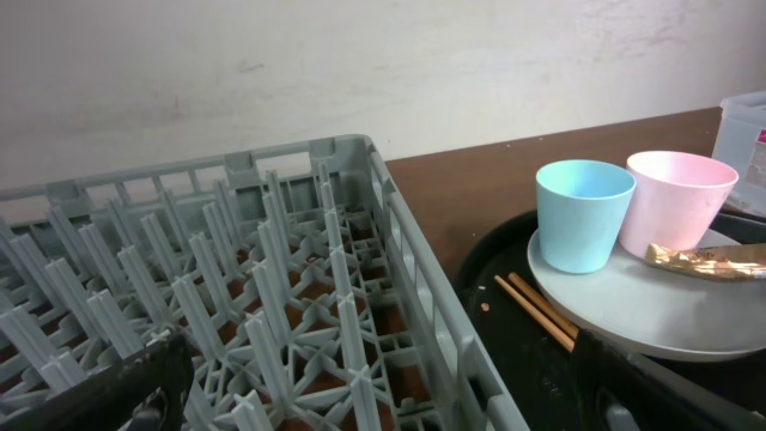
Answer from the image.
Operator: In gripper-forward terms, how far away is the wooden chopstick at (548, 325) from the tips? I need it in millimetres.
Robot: 163 millimetres
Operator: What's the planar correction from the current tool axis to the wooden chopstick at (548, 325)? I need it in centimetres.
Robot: Right 13 centimetres / down 14 centimetres
